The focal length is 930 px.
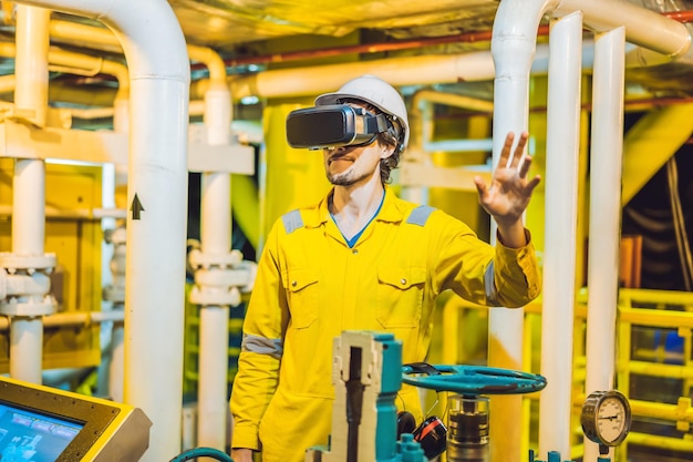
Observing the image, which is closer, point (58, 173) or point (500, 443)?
point (500, 443)

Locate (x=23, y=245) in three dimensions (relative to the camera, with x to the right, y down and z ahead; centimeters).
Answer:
(-110, 5, 319)

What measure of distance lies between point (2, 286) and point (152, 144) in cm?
96

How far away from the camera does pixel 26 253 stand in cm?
319

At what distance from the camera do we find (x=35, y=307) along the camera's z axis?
3223mm

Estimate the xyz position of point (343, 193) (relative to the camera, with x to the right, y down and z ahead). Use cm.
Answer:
(-1, -10, 247)

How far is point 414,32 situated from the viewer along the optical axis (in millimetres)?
4227

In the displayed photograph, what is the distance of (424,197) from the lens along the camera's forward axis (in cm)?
493

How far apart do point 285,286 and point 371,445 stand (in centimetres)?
94

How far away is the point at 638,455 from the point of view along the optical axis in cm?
541

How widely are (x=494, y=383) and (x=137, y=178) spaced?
124cm

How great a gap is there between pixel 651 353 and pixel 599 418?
4103 mm

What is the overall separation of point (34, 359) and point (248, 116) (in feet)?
9.35

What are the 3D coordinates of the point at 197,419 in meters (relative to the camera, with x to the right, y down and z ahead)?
(-0.73, 0.92, 4.56)

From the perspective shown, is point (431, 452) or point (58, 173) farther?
point (58, 173)

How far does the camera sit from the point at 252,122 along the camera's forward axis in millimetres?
5680

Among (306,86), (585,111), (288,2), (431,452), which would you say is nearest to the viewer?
(431,452)

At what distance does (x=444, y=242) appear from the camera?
2420 millimetres

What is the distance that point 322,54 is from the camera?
13.8ft

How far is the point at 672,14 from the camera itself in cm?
367

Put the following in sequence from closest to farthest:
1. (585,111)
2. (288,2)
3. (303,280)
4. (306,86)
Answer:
(303,280) → (288,2) → (306,86) → (585,111)

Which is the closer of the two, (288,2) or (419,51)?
(288,2)

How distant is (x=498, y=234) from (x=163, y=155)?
1.05 meters
